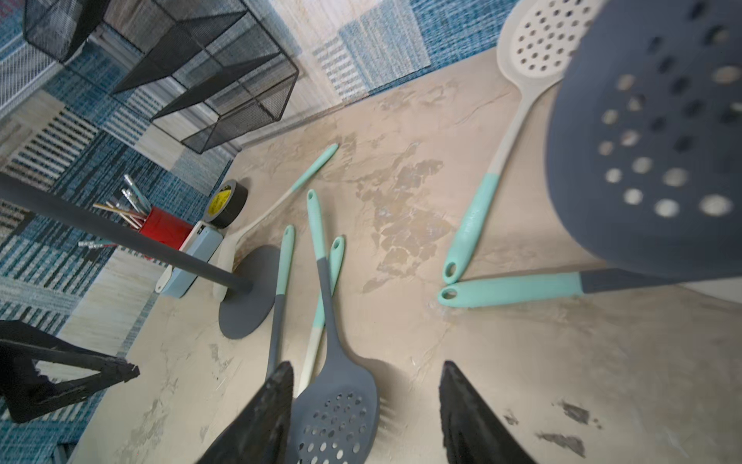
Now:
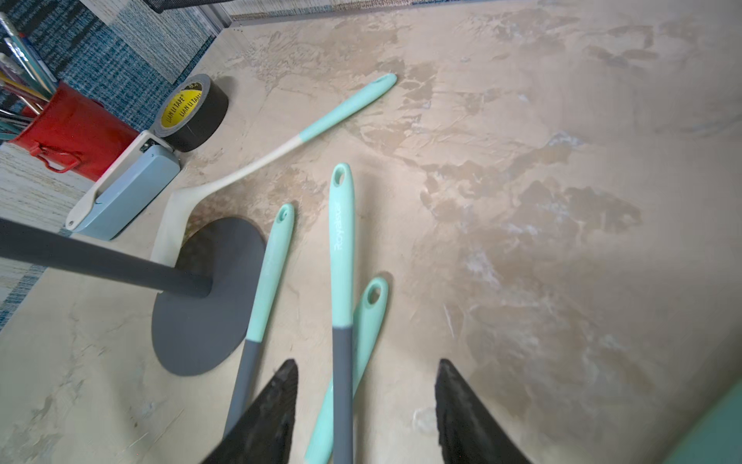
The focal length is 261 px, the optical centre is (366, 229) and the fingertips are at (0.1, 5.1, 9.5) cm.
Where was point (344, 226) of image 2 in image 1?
[316, 215]
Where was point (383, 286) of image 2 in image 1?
[340, 238]
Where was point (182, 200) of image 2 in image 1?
[230, 239]
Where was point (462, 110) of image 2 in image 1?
[370, 148]
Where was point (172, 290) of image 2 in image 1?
[231, 286]
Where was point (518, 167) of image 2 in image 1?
[396, 163]
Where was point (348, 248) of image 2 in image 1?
[319, 224]
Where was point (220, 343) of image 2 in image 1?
[261, 311]
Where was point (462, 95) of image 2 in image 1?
[370, 141]
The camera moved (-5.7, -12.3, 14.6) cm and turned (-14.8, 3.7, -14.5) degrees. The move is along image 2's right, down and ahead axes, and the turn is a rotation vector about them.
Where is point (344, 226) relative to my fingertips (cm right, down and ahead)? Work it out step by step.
Same point in image 1: (316, 215)
Lens distortion: small
Corrected for the turn = (316, 215) rotated by (14.8, -3.7, 14.5) degrees = (309, 129)
Disparity in y = 129 − 226 = -97 px
Pixels from centre = 129 − 229 = -100 px
Depth = (focal length × move down − pixels from centre × move ahead) ÷ disparity = (261 × (-12.3) − (-100) × 14.6) ÷ (-97) = (-3210.3 − (-1460)) ÷ (-97) = -1750.3 ÷ (-97) = 18.0 cm
Right of the camera = (x − centre x) × depth ÷ focal length = (344 − 366) × 18.0 ÷ 261 = -1.5 cm
Down from the camera = (y − centre y) × depth ÷ focal length = (226 − 229) × 18.0 ÷ 261 = -0.2 cm
Offset = (right, down, depth) − fingertips = (-1.5, -0.2, 18.0) − (0.1, 5.1, 9.5) = (-1.6, -5.3, 8.5) cm
Between the fingers? no
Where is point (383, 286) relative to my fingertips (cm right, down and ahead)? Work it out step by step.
Same point in image 1: (340, 238)
Lens distortion: small
Corrected for the turn = (340, 238) rotated by (14.8, -3.7, 14.5) degrees = (329, 161)
Disparity in y = 161 − 286 = -125 px
Pixels from centre = 161 − 229 = -68 px
Depth = (focal length × move down − pixels from centre × move ahead) ÷ disparity = (261 × (-12.3) − (-68) × 14.6) ÷ (-125) = (-3210.3 − (-992.8)) ÷ (-125) = -2217.5 ÷ (-125) = 17.7 cm
Right of the camera ≈ 1.2 cm
Down from the camera ≈ 3.6 cm
Offset = (right, down, depth) − fingertips = (1.2, 3.6, 17.7) − (0.1, 5.1, 9.5) = (1.1, -1.5, 8.2) cm
Between the fingers? no
